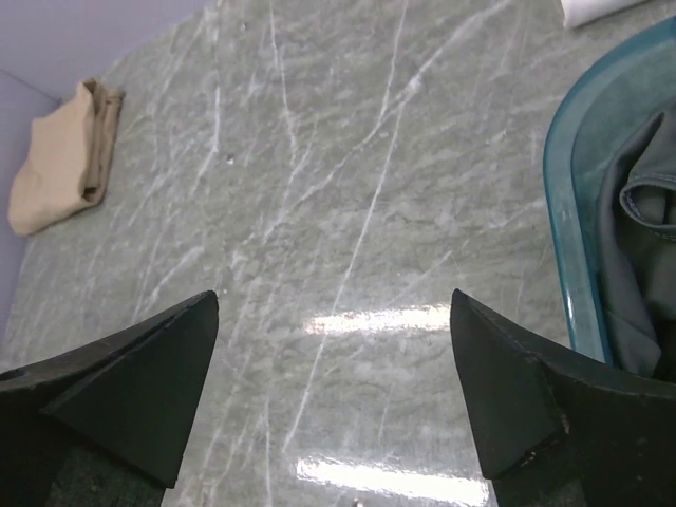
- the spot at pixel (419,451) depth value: 301 millimetres.
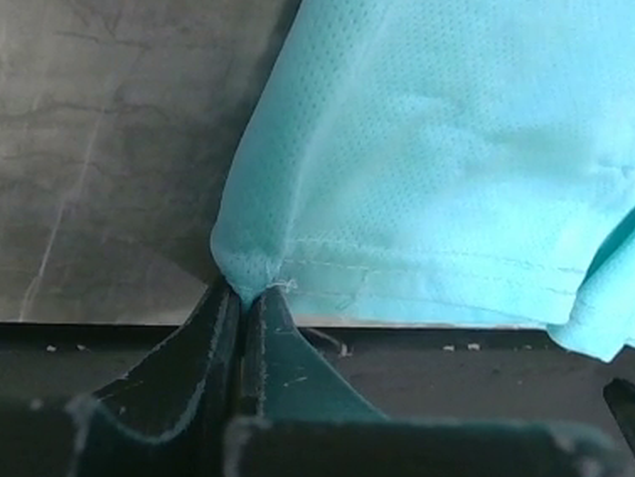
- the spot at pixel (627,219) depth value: 187 millimetres.
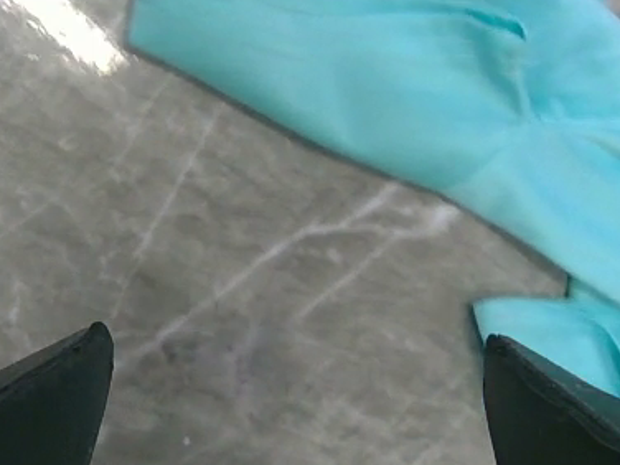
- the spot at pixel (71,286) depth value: 237 millimetres.
